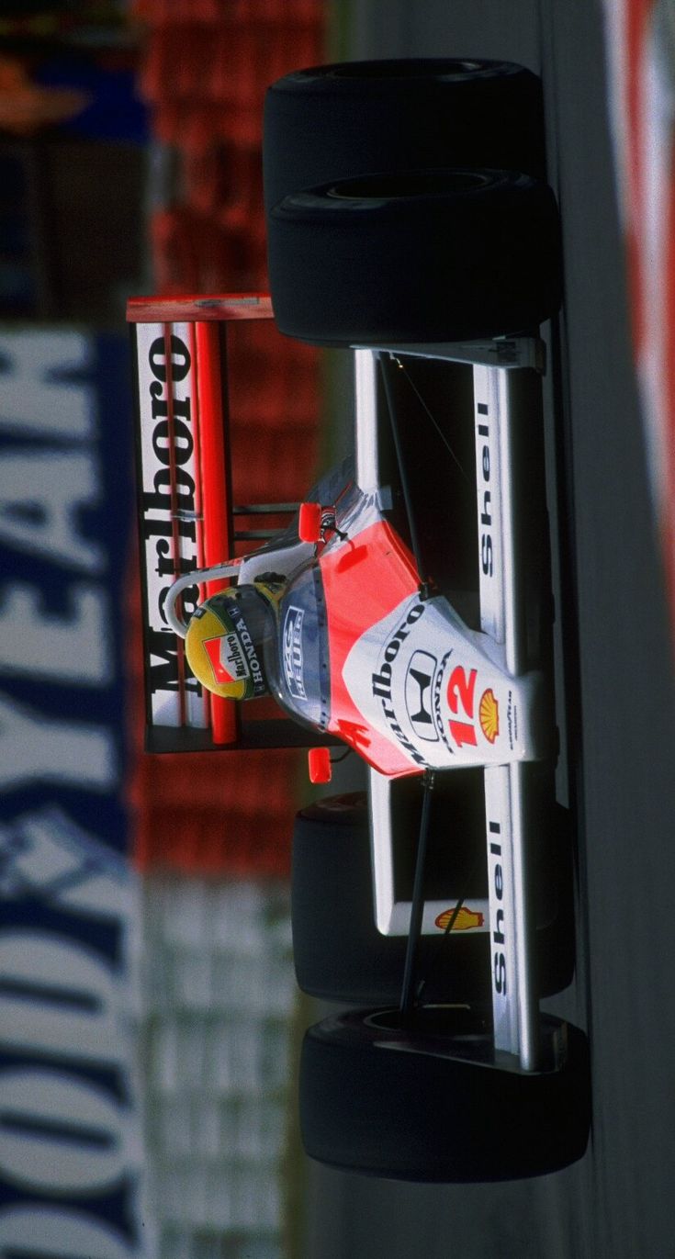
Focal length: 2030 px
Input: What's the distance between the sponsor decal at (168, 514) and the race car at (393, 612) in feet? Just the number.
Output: 2.5
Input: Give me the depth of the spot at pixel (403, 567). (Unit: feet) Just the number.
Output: 13.4
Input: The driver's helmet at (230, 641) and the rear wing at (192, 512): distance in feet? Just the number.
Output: 1.2
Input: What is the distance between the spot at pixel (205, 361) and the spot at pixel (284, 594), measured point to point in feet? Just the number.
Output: 1.9
